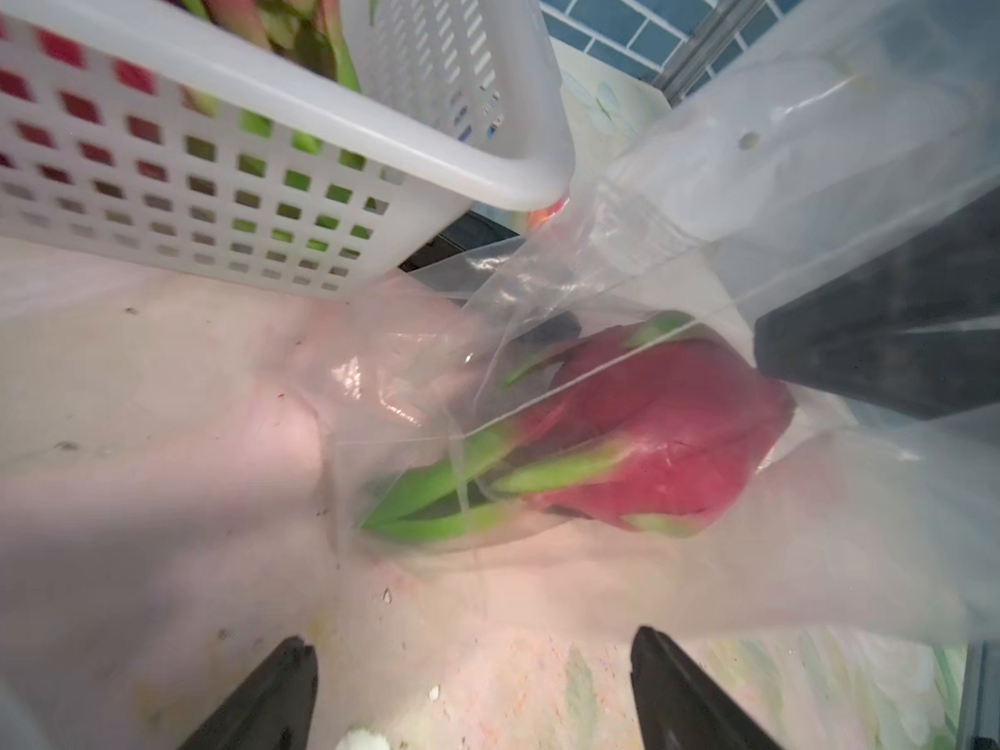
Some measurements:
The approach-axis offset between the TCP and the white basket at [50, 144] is 51 millimeters.
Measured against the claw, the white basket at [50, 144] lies left.
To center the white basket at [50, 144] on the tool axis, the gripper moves 99 millimeters left and 94 millimeters up.
